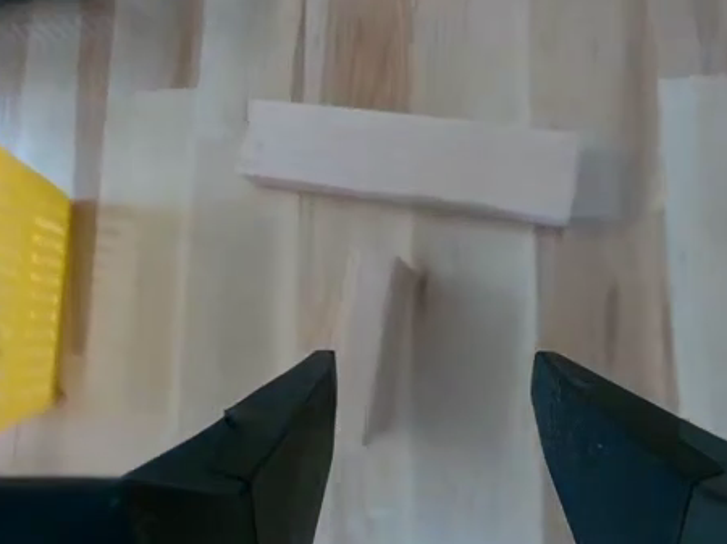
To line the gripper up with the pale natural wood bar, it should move 6 mm left and 34 mm up.
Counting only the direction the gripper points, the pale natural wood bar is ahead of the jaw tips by 92 mm.
